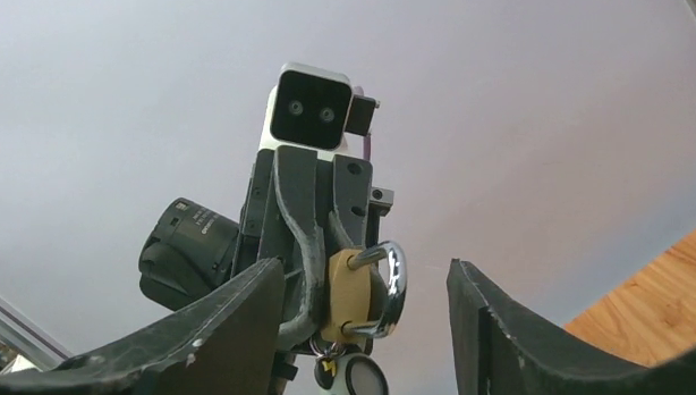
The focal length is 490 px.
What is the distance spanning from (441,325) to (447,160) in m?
0.261

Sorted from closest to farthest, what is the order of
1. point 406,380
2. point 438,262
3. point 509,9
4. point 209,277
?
point 209,277 → point 509,9 → point 438,262 → point 406,380

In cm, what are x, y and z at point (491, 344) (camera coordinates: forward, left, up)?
(8.2, -2.5, -2.6)

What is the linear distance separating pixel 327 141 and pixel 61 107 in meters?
0.523

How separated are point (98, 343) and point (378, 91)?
56.7cm

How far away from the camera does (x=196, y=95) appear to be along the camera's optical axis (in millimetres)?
652

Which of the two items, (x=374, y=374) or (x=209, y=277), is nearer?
(x=374, y=374)

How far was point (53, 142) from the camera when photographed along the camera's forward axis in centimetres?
67.1

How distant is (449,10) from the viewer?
0.621m

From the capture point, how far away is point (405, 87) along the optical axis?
2.131ft

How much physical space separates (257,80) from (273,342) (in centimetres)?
55.2

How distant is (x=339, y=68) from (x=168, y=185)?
0.931 feet

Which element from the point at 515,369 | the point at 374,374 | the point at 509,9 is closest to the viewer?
the point at 515,369

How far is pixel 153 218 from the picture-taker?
0.698 m

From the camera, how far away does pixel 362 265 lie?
0.511ft

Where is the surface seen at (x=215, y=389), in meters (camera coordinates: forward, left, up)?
(0.093, 0.025, -0.037)

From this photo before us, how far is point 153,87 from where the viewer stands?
0.649m

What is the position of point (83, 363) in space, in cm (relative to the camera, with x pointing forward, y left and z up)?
(7.4, 3.9, -2.5)

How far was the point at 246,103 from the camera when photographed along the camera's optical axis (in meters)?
0.655

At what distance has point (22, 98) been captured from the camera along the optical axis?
65.4cm

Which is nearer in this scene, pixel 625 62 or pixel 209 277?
pixel 209 277

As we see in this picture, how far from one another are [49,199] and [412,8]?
554 mm
